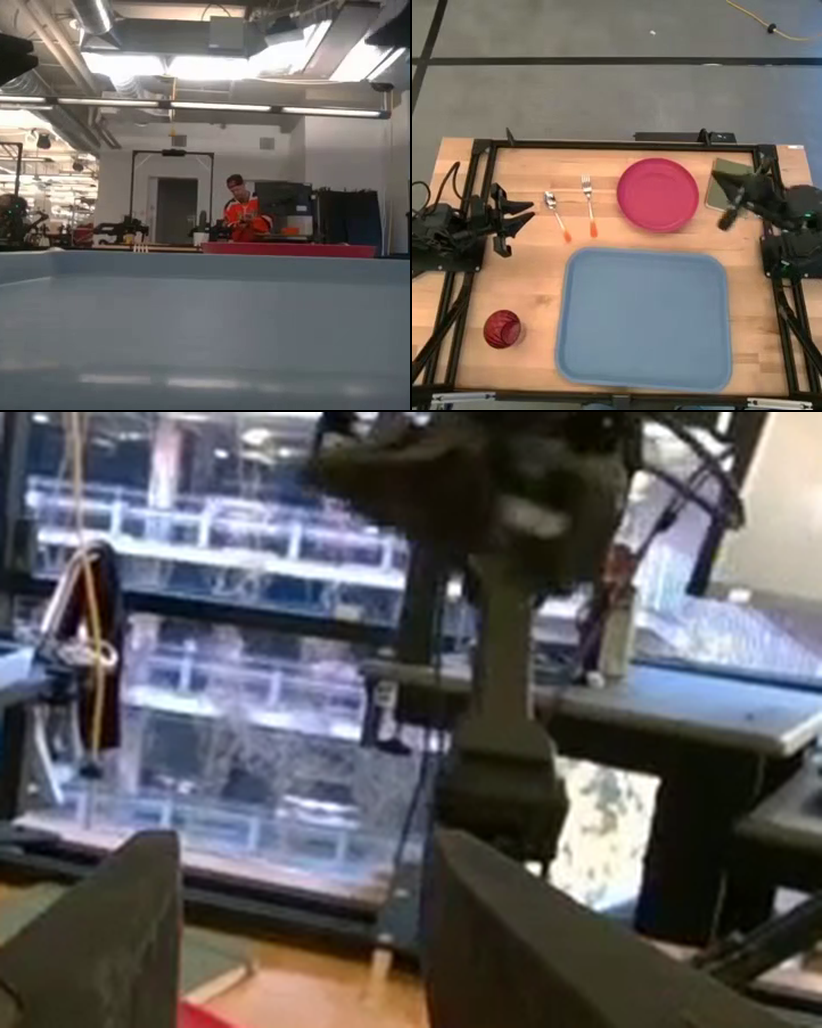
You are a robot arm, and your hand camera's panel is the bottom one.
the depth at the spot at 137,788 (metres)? 2.85 m
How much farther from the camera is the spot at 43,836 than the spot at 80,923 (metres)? 0.81 m
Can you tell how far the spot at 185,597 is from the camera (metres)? 2.80 m
